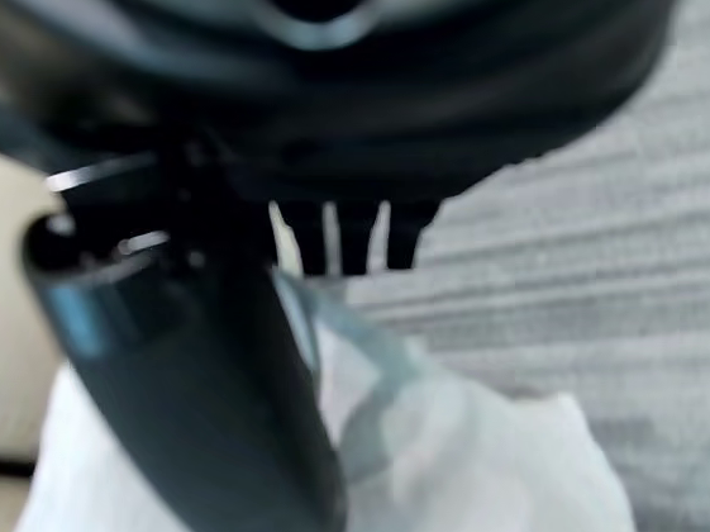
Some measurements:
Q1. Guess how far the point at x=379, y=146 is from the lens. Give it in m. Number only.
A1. 0.059

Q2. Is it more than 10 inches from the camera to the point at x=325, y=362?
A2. No

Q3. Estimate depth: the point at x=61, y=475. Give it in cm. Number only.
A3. 10.8

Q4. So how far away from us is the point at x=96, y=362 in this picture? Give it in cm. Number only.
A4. 6.1

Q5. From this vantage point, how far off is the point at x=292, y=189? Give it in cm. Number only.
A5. 7.2

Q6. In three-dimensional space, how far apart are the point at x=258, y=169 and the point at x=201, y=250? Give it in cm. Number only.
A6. 1.7

